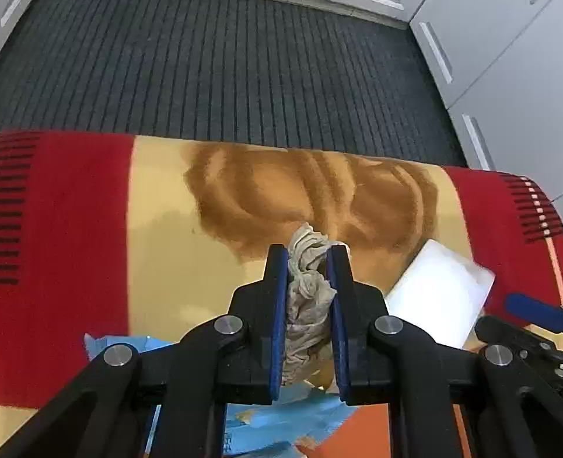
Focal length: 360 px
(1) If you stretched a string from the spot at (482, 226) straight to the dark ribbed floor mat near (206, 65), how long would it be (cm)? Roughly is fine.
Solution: 87 centimeters.
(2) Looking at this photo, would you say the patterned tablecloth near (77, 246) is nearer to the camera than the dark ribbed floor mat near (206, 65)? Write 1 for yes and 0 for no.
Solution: 1
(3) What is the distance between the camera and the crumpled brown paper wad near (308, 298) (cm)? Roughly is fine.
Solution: 11 centimeters.
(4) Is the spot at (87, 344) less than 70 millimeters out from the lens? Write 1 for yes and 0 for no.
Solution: 0
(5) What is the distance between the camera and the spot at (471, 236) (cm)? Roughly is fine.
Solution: 28 centimeters.
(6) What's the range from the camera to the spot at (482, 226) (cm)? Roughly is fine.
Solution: 29 centimeters.
